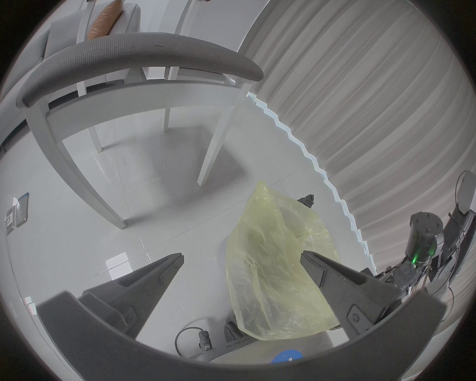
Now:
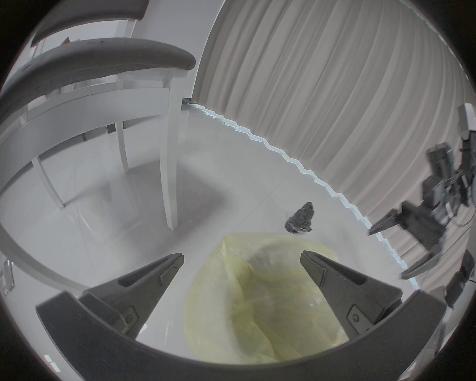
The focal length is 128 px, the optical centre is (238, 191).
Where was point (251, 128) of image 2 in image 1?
[279, 115]
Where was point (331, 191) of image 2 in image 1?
[335, 195]
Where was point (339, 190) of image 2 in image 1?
[344, 197]
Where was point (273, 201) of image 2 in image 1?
[282, 186]
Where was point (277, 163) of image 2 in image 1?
[295, 154]
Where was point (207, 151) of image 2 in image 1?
[237, 127]
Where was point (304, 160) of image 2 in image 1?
[320, 159]
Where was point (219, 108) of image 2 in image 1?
[254, 88]
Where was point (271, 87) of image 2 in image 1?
[309, 82]
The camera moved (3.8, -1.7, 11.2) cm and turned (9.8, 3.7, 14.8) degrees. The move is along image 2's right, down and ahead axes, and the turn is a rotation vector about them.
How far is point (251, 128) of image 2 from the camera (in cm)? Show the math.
Same point in image 1: (279, 115)
Lens distortion: too large to triangulate
Depth by eye ≈ 135.4 cm
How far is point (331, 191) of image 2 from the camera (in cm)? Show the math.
Same point in image 1: (335, 195)
Lens distortion: too large to triangulate
Depth by eye ≈ 107.2 cm
